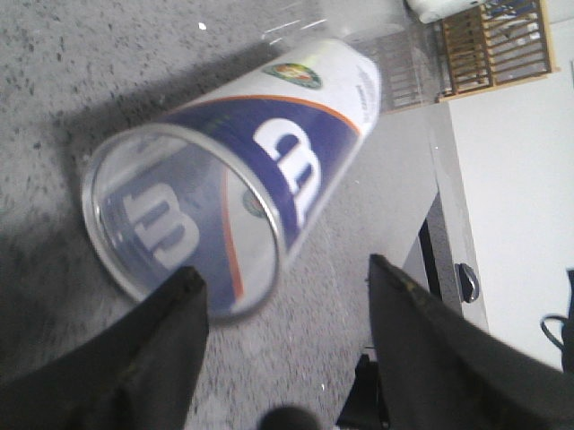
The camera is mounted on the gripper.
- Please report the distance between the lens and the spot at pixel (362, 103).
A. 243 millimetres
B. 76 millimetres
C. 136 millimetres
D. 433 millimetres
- A. 243 millimetres
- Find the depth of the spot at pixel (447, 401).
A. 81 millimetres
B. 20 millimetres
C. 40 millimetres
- A. 81 millimetres
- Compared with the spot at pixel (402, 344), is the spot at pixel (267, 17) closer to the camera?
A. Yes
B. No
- B. No
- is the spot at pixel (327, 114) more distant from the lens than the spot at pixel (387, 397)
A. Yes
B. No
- A. Yes
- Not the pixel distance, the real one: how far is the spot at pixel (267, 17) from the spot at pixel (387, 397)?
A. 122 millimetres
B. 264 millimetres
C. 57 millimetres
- B. 264 millimetres
